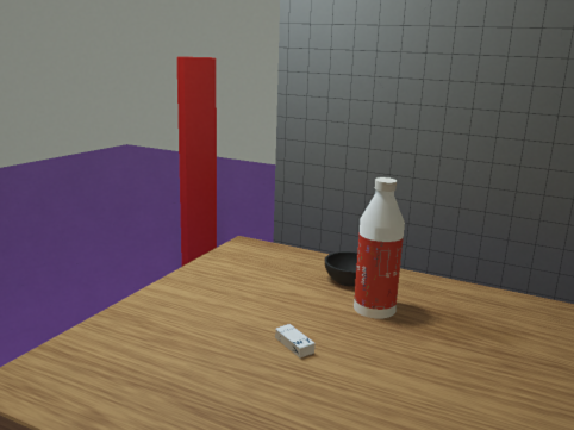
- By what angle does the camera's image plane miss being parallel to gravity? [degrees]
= 17
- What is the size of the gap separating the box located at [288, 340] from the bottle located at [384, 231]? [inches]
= 4.8
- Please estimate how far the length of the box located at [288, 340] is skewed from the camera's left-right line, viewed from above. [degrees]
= 56
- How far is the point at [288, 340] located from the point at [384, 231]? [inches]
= 7.8
